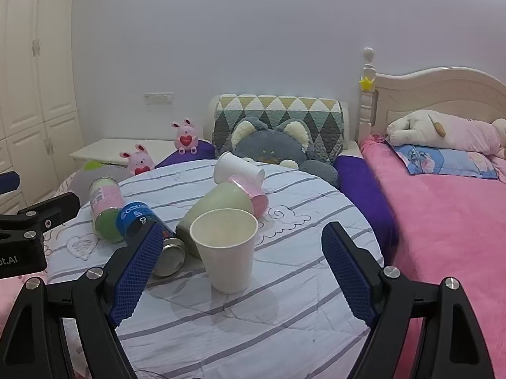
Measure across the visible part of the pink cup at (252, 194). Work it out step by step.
Physical size: about 7.7 cm
Endpoints: (236, 175), (265, 210)
Apparent size = sqrt((265 - 236)^2 + (210 - 175)^2) = 45 px
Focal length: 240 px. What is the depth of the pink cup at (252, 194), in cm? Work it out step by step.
Depth = focal length * physical size / apparent size = 240 * 7.7 / 45 = 41.1 cm
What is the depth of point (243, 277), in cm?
24.7
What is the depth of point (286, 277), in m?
0.272
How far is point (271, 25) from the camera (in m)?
1.127
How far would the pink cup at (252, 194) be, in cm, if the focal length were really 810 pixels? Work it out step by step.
Depth = focal length * physical size / apparent size = 810 * 7.7 / 45 = 138.6 cm
